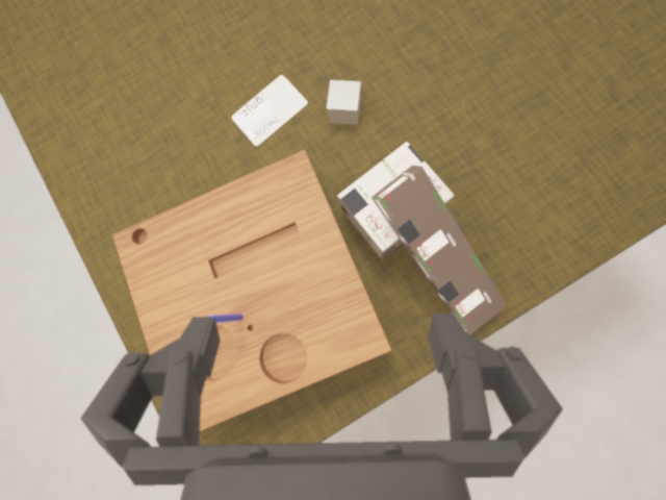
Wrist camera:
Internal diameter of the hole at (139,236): 17 mm
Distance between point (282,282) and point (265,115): 235 mm
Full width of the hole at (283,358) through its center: 47 mm
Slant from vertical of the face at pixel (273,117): 90 deg
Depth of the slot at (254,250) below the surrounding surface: 11 mm
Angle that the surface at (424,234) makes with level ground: 30 deg
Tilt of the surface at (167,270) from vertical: 90 deg
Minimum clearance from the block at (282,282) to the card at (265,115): 67 mm
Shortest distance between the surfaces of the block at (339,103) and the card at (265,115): 32 mm
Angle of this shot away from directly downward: 10 deg
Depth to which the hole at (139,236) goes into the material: 13 mm
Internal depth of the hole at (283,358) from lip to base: 14 mm
